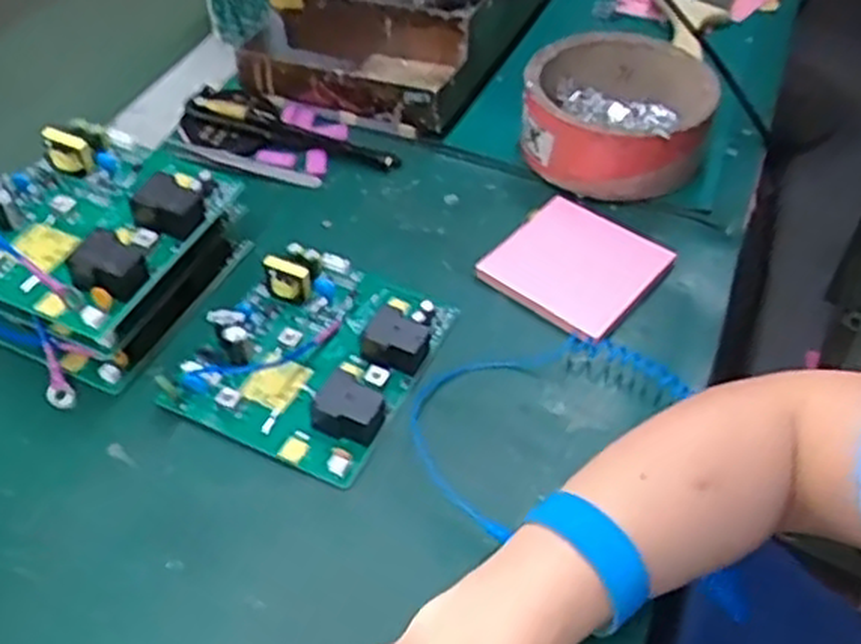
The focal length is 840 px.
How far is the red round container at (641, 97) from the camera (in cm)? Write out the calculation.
Edge pixels: (521, 113), (715, 113)
True size: about 13.1 cm
Size in the image = 715 - 521 = 194 px
Distance from the camera = focal length * true size / size in the image = 840 * 13.1 / 194 = 56.7 cm
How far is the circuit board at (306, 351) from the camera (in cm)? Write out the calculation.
Edge pixels: (203, 312), (400, 402)
True size: about 11.6 cm
Size in the image = sqrt((400 - 203)^2 + (402 - 312)^2) = 217 px
Distance from the camera = focal length * true size / size in the image = 840 * 11.6 / 217 = 44.9 cm
